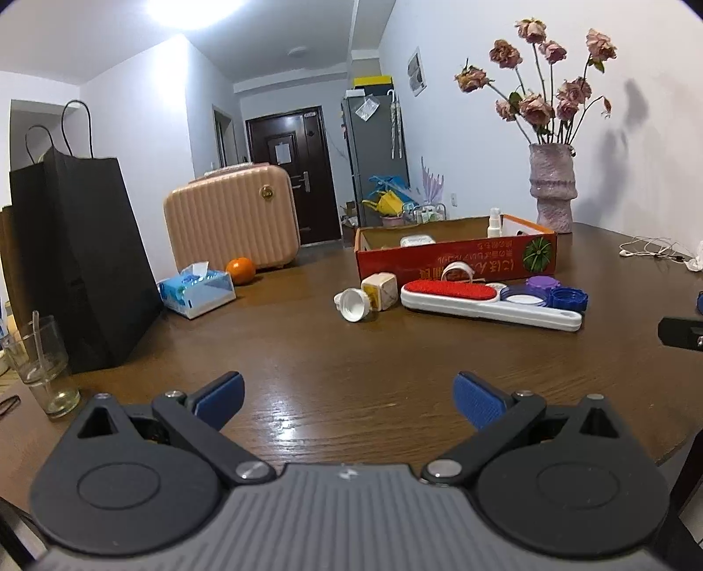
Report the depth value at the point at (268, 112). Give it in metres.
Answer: 4.232 metres
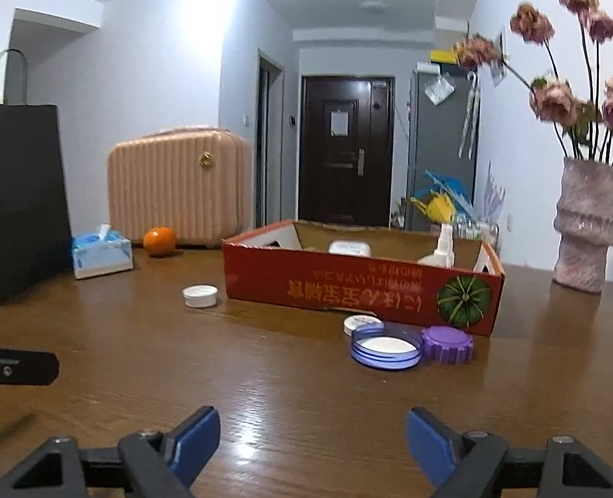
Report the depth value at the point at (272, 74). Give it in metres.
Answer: 4.013 metres
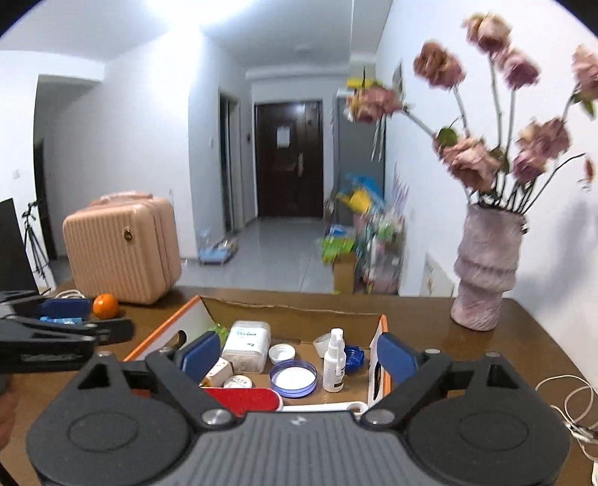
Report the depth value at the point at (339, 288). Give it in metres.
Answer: 2.152 metres
